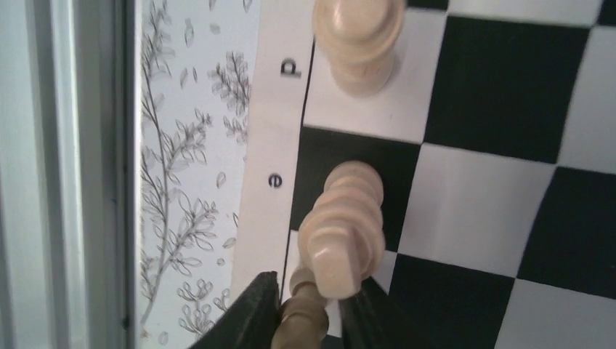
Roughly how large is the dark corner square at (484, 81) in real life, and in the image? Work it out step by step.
Actual size ≈ 3.7 cm
Endpoints: (435, 73), (570, 97)
Size in the image = √((570 − 435)² + (97 − 73)²) = 137 px
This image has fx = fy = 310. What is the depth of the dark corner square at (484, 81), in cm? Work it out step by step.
Depth = focal length × actual size ÷ size in the image = 310 × 3.7 ÷ 137 = 8.4 cm
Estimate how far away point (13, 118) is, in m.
0.120
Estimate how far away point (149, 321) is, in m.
0.131
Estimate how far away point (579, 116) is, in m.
0.086
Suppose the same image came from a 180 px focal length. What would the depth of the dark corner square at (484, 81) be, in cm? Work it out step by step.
Depth = focal length × actual size ÷ size in the image = 180 × 3.7 ÷ 137 = 4.9 cm
